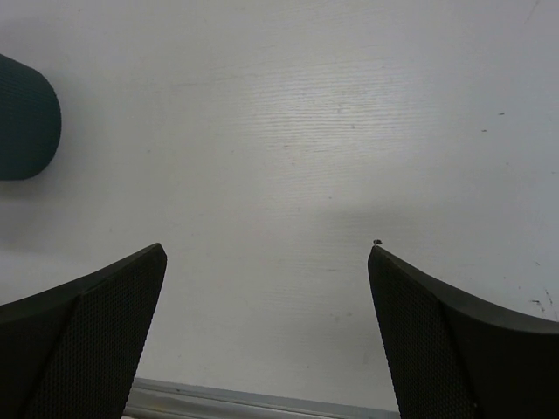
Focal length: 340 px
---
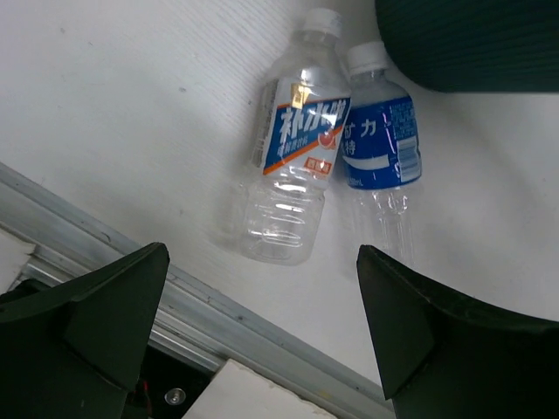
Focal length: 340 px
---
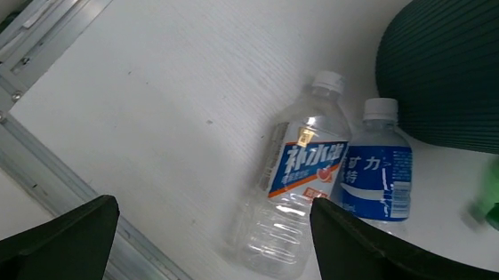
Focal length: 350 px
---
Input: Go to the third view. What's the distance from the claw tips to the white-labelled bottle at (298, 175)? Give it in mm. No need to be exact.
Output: Approx. 172 mm.
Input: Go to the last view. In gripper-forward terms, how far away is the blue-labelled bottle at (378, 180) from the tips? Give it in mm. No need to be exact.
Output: Approx. 109 mm.
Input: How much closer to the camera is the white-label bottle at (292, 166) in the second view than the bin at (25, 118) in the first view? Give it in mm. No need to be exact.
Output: 166 mm.
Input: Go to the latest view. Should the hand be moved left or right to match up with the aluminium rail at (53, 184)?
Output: Left.
